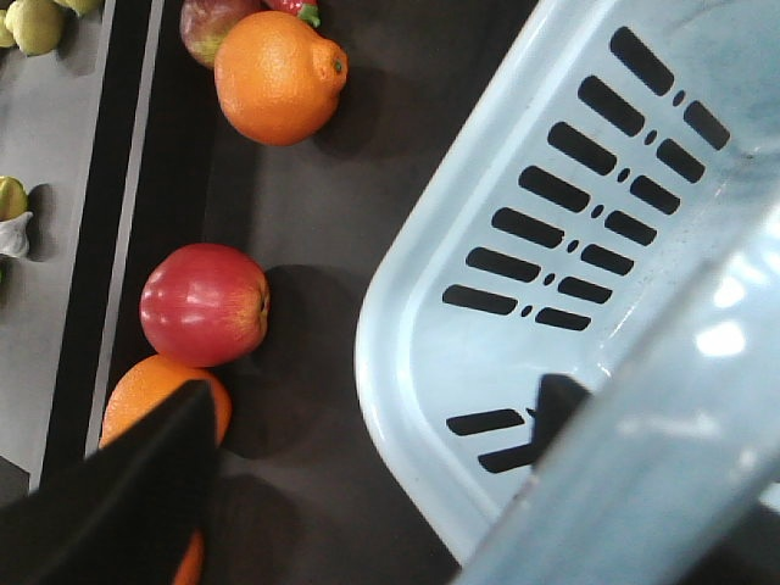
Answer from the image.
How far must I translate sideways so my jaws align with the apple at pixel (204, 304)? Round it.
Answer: left by 11 cm
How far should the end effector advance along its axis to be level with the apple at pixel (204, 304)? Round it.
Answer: 28 cm
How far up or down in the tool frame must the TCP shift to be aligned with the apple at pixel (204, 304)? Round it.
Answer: down by 11 cm
